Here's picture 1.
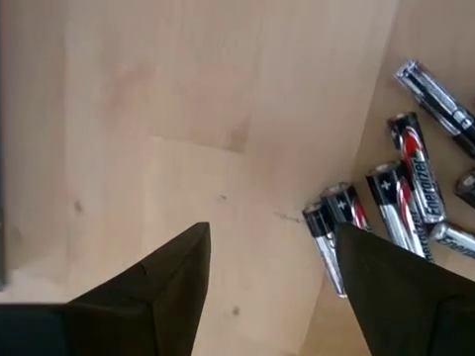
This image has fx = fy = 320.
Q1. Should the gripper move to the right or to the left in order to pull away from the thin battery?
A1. left

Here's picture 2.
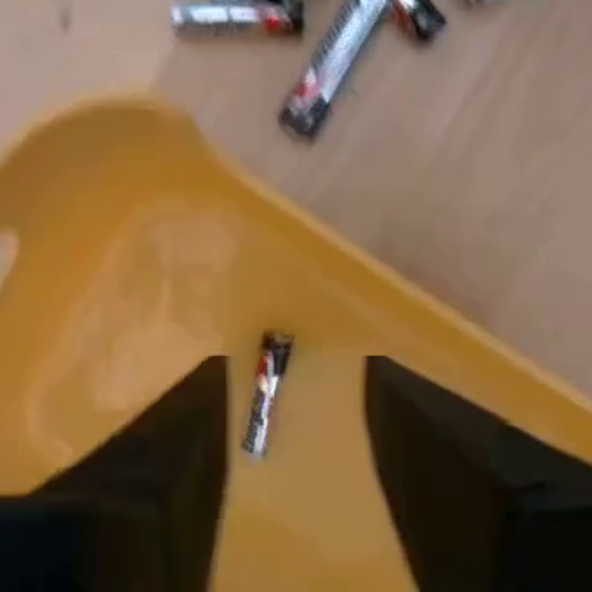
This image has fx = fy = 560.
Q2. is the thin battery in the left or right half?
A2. left

